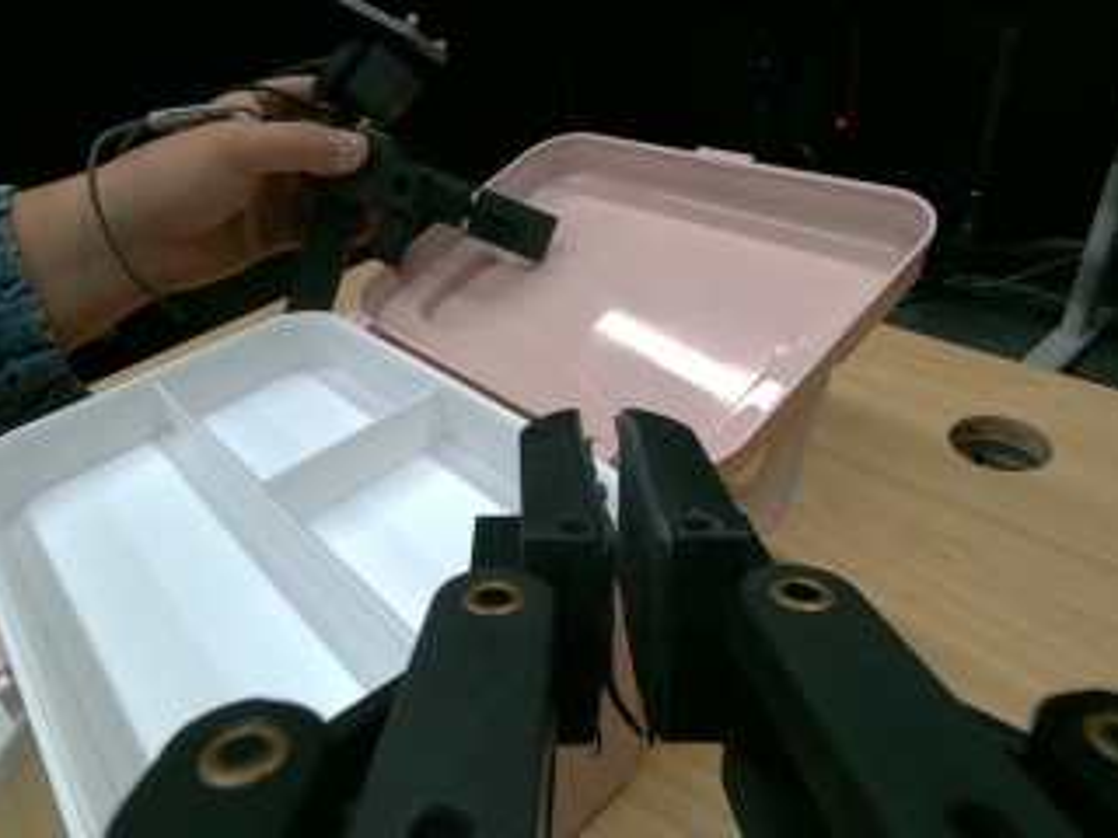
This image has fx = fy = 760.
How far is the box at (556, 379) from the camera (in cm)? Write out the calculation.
True span: about 34.7 cm
Edge pixels: (3, 636), (928, 208)
Span in pixels = sqrt((928 - 3)^2 + (636 - 208)^2) = 1019 px
Distance = focal length * true span / span in pixels = 760 * 34.7 / 1019 = 25.9 cm
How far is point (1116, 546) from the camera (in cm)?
34.3
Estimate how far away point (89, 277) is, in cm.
34.5
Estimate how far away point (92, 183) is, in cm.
33.8
